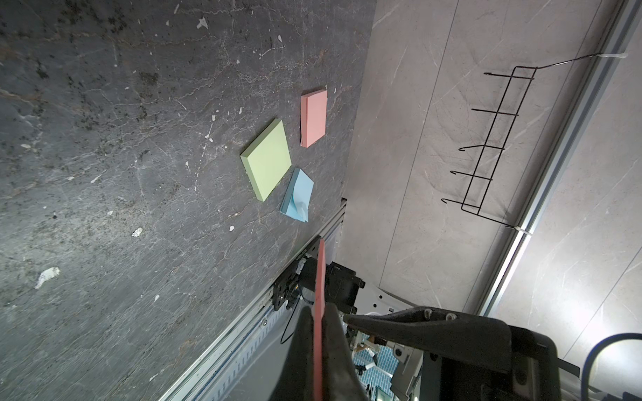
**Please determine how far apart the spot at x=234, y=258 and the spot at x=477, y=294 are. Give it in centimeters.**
Roughly 73.1 centimeters.

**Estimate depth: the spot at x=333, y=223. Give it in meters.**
0.744 meters from the camera.

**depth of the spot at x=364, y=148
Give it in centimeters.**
Estimated at 73.3 centimeters.

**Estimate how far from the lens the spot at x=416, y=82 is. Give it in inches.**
It's 24.3 inches away.

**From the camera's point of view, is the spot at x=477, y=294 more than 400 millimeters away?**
yes

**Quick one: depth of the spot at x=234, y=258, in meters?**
About 0.319 meters.

